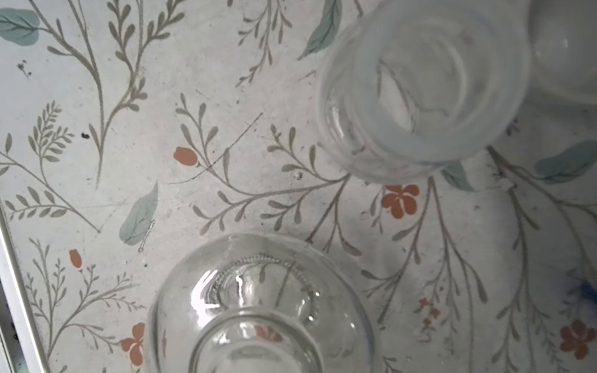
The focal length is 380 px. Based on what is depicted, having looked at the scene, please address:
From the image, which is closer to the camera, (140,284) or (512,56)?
(512,56)

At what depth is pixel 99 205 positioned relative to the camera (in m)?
0.162

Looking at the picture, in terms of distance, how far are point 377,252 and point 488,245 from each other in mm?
43

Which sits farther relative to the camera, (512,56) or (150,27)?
(150,27)

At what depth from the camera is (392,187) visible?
16.4cm

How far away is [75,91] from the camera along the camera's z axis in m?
0.159

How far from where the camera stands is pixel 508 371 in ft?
0.555

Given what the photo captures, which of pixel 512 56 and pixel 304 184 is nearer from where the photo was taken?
pixel 512 56

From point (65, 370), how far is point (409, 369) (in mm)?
162

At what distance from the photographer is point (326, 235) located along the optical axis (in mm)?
165

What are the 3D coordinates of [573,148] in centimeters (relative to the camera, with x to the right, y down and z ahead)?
(10.3, -1.3, 16.4)

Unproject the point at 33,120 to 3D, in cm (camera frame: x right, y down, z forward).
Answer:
(-12.3, -2.9, 16.0)

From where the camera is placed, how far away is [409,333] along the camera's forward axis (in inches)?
6.59

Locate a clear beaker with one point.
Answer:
(421, 76)

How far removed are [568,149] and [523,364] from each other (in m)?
0.083

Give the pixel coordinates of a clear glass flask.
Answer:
(258, 327)

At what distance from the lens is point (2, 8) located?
0.514ft

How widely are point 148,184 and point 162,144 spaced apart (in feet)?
0.059

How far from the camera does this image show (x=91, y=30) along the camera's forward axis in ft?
0.518
